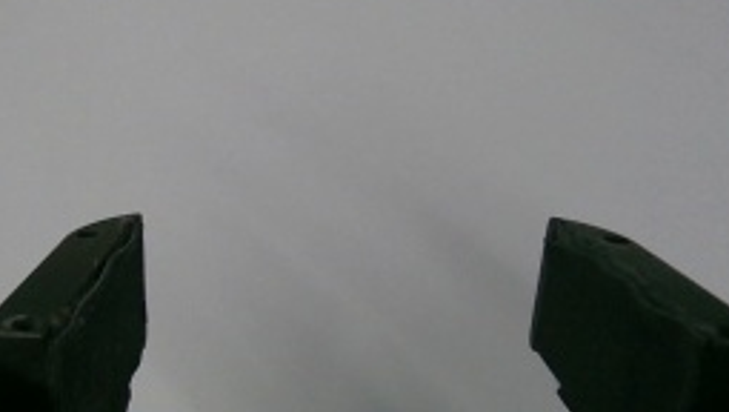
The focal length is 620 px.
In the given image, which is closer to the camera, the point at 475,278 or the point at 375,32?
the point at 475,278

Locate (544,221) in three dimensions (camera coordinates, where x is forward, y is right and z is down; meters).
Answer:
(0.198, 0.054, 0.005)

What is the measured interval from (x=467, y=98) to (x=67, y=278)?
172mm

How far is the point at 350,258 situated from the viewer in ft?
0.631

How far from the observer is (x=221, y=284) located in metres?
0.189

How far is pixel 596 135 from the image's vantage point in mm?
214

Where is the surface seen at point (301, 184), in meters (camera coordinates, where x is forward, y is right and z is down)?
(0.207, -0.021, -0.007)

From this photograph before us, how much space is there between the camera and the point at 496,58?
23.4cm

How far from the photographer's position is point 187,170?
0.212 meters

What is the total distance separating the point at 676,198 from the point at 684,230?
0.036 ft

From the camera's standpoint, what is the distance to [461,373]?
6.84 inches

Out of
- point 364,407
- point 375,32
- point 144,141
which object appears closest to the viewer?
point 364,407

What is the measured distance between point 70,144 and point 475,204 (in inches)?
5.79

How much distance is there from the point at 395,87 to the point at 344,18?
1.66 inches

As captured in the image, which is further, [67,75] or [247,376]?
[67,75]

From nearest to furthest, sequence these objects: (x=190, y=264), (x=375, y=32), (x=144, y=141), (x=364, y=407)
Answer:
(x=364, y=407) → (x=190, y=264) → (x=144, y=141) → (x=375, y=32)

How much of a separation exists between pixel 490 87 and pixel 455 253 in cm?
6.7

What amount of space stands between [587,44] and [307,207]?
11.9cm

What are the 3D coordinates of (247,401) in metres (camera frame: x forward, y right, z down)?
(0.170, -0.033, 0.055)

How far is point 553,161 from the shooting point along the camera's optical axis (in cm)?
20.9

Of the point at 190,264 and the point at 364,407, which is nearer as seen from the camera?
the point at 364,407

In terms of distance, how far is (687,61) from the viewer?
22.9 cm

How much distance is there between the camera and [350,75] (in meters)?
0.232
